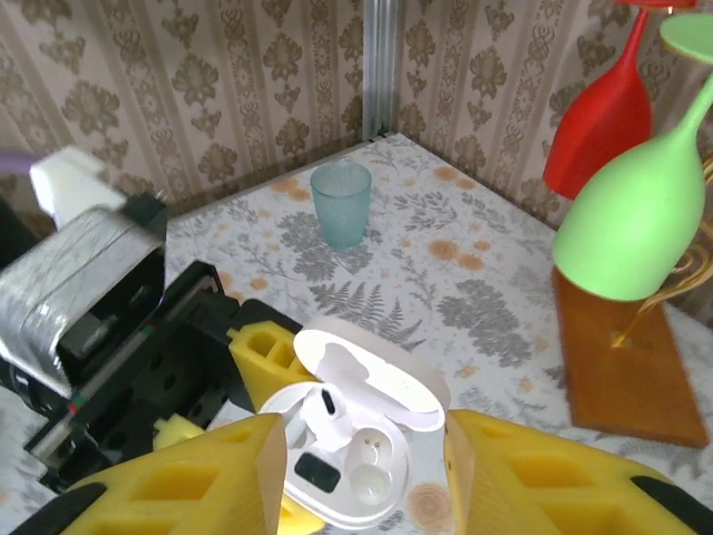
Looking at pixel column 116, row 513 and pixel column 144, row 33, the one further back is pixel column 144, row 33.
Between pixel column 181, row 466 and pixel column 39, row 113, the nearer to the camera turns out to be pixel column 181, row 466.
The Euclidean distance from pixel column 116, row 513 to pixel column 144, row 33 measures 25.1 inches.
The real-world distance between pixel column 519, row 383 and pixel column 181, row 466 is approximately 17.6 inches.
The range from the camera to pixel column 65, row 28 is 19.5 inches.
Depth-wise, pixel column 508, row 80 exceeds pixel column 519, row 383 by 5.7 inches.
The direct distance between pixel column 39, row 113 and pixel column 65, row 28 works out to 4.2 inches.
